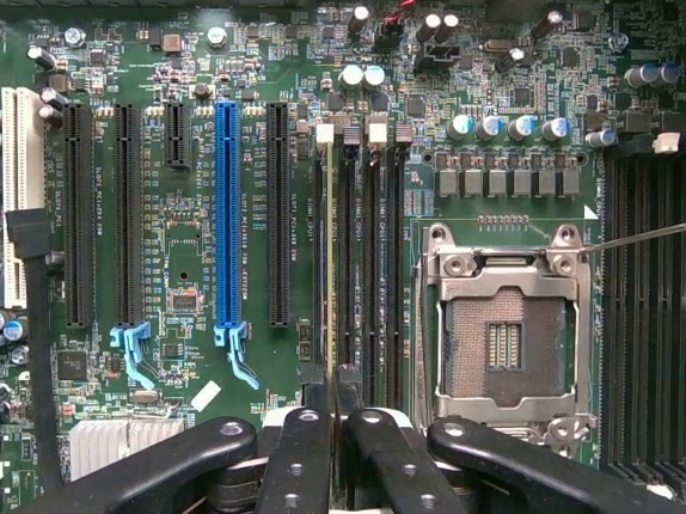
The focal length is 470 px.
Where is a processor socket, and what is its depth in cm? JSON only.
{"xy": [510, 329], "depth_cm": 19.8}
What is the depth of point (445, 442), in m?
0.10
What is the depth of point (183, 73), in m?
0.20
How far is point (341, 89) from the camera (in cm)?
19.8
